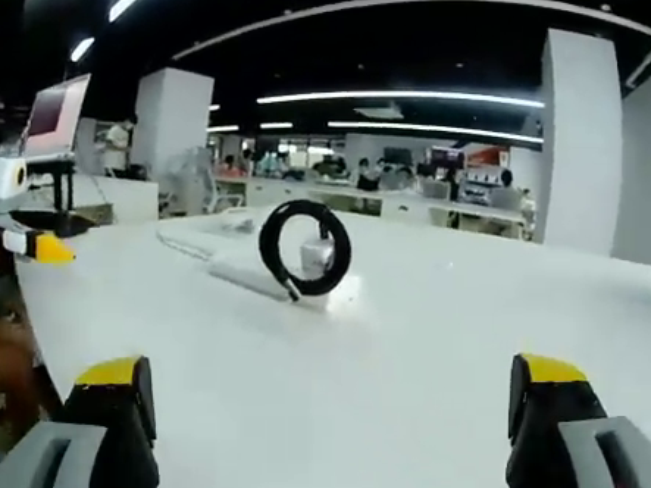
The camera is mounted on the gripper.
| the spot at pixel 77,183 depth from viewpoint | 163 centimeters |
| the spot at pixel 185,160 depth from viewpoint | 409 centimeters |
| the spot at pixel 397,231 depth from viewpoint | 96 centimeters |
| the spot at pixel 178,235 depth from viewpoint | 64 centimeters |
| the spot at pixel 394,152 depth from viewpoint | 512 centimeters |
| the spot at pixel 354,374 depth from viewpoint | 24 centimeters |
